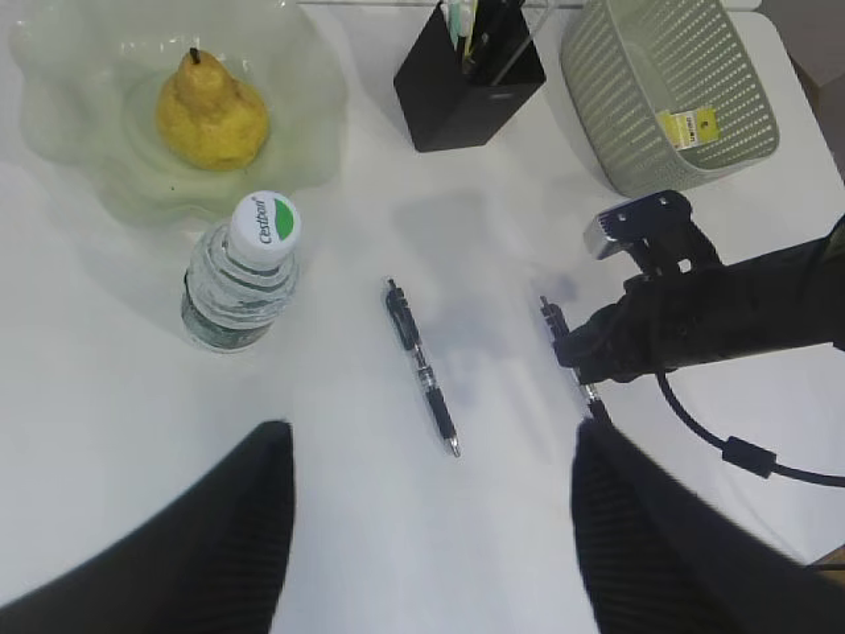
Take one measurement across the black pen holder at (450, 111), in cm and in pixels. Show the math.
Real span ≈ 10.0 cm
Edges: (407, 56), (510, 117)
Span in pixels = sqrt((510 - 407)^2 + (117 - 56)^2) = 120 px
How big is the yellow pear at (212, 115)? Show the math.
Real span ≈ 6.7 cm
Edges: (182, 158), (238, 81)
Span in pixels = sqrt((238 - 182)^2 + (158 - 81)^2) = 95 px
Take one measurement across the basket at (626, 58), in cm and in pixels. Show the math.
Real span ≈ 17.2 cm
Edges: (581, 118), (744, 53)
Span in pixels = sqrt((744 - 581)^2 + (118 - 53)^2) = 175 px
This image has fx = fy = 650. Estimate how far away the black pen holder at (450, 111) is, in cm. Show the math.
Distance from the camera = focal length * real span / span in pixels = 650 * 10.0 / 120 = 54.2 cm
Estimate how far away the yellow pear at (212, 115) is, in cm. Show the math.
Distance from the camera = focal length * real span / span in pixels = 650 * 6.7 / 95 = 45.8 cm
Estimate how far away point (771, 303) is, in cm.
34.2
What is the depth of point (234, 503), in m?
0.087
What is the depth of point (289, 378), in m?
0.470
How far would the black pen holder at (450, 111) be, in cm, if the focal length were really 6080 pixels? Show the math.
Distance from the camera = focal length * real span / span in pixels = 6080 * 10.0 / 120 = 506.7 cm
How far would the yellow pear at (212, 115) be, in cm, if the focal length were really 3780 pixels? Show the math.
Distance from the camera = focal length * real span / span in pixels = 3780 * 6.7 / 95 = 266.6 cm
